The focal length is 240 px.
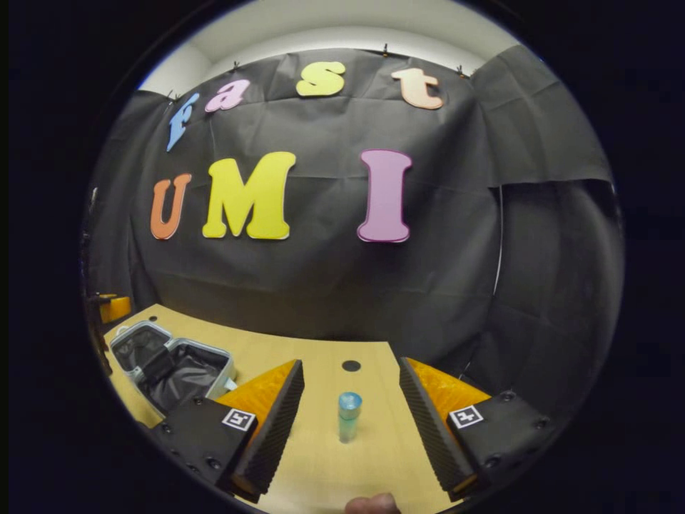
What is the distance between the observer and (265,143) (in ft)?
2.268

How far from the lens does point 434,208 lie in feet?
2.304

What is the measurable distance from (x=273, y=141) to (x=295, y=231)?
0.374m

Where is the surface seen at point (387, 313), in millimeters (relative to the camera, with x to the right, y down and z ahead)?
(148, 207, 743)

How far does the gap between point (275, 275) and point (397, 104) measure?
0.807m

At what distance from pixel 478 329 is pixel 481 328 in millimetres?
15

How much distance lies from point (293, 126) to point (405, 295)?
0.762 metres

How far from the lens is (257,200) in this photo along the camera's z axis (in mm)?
708

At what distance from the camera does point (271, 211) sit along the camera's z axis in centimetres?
71.2

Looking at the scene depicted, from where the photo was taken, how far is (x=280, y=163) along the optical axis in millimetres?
692

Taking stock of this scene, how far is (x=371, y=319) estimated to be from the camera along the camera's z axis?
2.446 feet

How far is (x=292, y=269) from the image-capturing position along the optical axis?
28.32 inches

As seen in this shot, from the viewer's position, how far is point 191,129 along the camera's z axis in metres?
0.678

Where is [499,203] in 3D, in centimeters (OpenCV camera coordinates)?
(57.7, -24.2, 71.3)

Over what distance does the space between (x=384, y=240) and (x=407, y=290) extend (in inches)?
7.84

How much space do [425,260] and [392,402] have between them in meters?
0.494

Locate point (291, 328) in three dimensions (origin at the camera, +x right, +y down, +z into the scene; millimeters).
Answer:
(-177, 276, 757)

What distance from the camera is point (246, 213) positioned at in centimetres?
72.4
